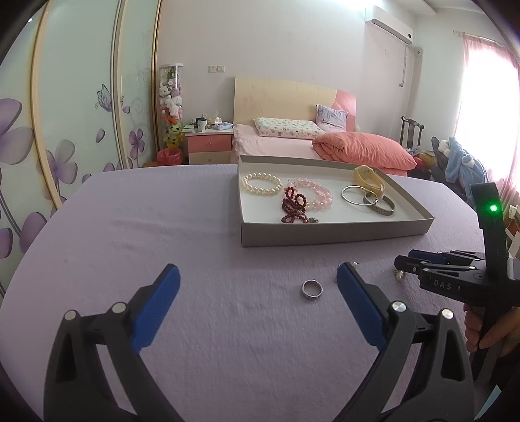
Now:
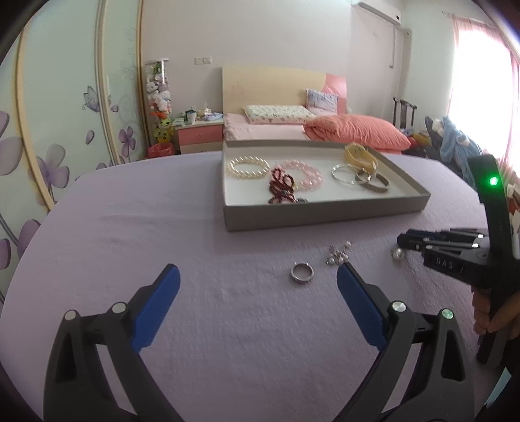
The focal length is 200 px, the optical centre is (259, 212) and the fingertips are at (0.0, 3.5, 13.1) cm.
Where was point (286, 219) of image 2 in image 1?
[298, 238]
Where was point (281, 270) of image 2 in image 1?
[292, 286]
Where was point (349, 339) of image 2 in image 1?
[352, 352]
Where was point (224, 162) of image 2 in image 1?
[239, 177]
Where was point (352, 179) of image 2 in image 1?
[360, 201]
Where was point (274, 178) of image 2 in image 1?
[287, 196]
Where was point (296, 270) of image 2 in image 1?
[306, 287]
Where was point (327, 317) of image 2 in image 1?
[333, 332]
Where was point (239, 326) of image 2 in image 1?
[252, 338]
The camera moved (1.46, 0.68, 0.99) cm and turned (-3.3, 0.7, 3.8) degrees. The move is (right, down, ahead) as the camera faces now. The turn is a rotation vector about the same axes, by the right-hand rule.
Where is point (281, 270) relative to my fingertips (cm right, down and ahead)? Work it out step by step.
In image 1: (292, 286)
Lens distortion: too large to triangulate
Estimated depth ≈ 17.9 cm
Right of the camera ≈ 2.0 cm
Down from the camera ≈ 5.4 cm
Offset = (right, down, depth) − fingertips = (2.0, 5.4, 17.9) − (0.0, 3.5, 13.1) = (2.0, 1.9, 4.8) cm
Would closing now pinch that exact spot? no
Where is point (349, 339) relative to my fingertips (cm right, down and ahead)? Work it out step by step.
In image 1: (352, 352)
Lens distortion: too large to triangulate
Estimated depth ≈ 12.2 cm
Right of the camera ≈ 7.1 cm
Down from the camera ≈ 10.0 cm
Offset = (right, down, depth) − fingertips = (7.1, 10.0, 12.2) − (0.0, 3.5, 13.1) = (7.1, 6.5, -0.9) cm
Would closing now pinch that exact spot? no
